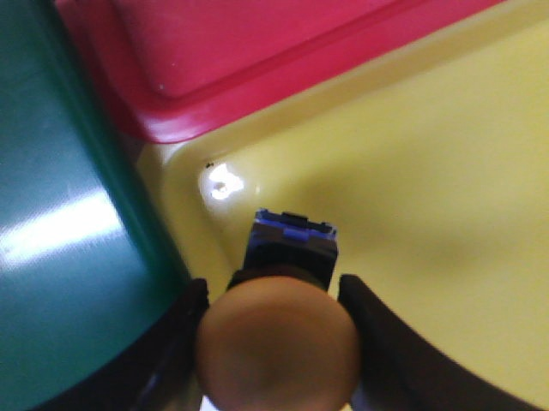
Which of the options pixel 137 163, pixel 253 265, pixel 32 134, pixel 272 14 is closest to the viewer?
pixel 253 265

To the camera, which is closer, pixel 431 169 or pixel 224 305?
pixel 224 305

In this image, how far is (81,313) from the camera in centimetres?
16.0

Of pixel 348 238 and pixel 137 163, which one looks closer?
pixel 137 163

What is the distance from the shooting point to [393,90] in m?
0.226

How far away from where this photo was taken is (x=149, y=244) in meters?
0.162

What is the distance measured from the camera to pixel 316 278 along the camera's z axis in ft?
0.391

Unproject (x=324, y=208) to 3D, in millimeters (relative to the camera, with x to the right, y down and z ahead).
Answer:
(29, 7, 229)

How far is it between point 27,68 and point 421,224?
197mm

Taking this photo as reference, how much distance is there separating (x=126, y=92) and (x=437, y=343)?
20.9cm

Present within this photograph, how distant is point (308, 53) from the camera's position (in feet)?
0.648

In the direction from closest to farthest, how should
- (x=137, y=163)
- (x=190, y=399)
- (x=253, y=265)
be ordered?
(x=190, y=399), (x=253, y=265), (x=137, y=163)

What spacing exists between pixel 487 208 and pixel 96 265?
199 mm

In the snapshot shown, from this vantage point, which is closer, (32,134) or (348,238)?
(32,134)

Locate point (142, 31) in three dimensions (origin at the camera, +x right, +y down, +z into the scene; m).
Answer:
(-0.065, -0.083, 0.215)

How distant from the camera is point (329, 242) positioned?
120mm

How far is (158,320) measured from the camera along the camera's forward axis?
9.0cm

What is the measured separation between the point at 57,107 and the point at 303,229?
100 mm

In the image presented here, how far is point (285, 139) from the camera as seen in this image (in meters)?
0.226

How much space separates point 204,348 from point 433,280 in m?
0.178

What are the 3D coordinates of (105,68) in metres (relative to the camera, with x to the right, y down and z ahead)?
(-0.072, -0.055, 0.184)

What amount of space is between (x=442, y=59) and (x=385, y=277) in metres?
0.120

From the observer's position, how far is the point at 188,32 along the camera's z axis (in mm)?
218
